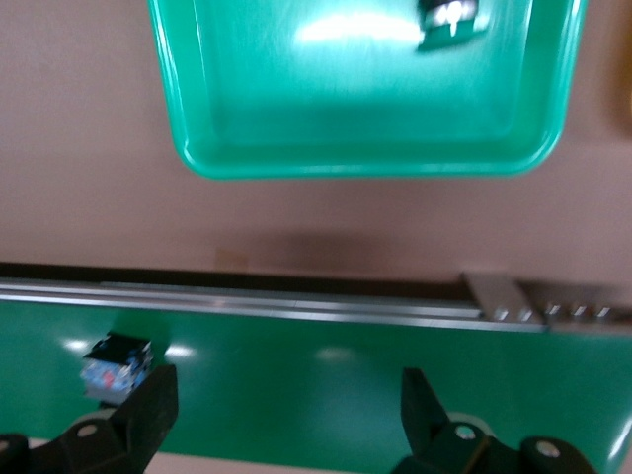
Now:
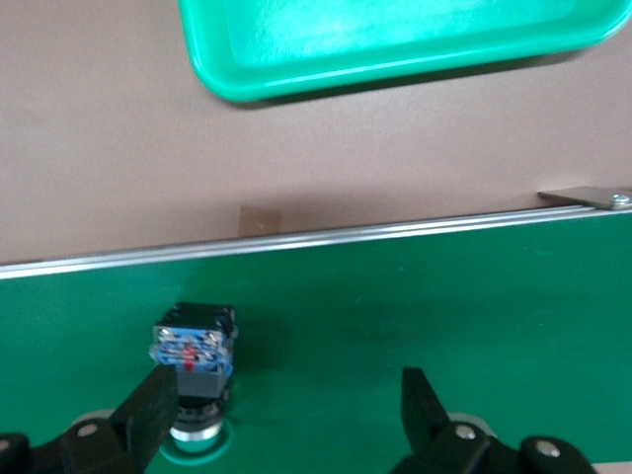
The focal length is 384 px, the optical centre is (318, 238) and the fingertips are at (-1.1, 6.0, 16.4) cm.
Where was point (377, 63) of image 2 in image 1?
[334, 164]
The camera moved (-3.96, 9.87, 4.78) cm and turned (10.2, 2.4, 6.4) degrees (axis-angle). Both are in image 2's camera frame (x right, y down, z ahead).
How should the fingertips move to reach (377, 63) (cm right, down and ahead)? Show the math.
Match in image 1: (334, 164)
Lens distortion: small
Corrected for the turn = (334, 164) rotated by (-10.2, -2.4, -6.4) degrees = (313, 233)
Parallax in y = 233 − 63 = 170 px
Pixels from centre = 233 − 238 = -5 px
Depth = (focal length × move down − pixels from centre × move ahead) / parallax = (384 × 9.87 − (-5) × 4.78) / 170 = (3790.08 − (-23.9)) / 170 = 3813.98 / 170 = 22.4 cm
Right of the camera = (x − centre x) × depth / focal length = (377 − 318) × 22.4 / 384 = 3.4 cm
Down from the camera = (y − centre y) × depth / focal length = (63 − 238) × 22.4 / 384 = -10.2 cm
From the fingertips = (right, down, depth) − fingertips = (3.4, -10.2, 22.4) − (-1.1, 6.0, 16.4) = (4.5, -16.2, 6.0) cm
Between the fingers? no
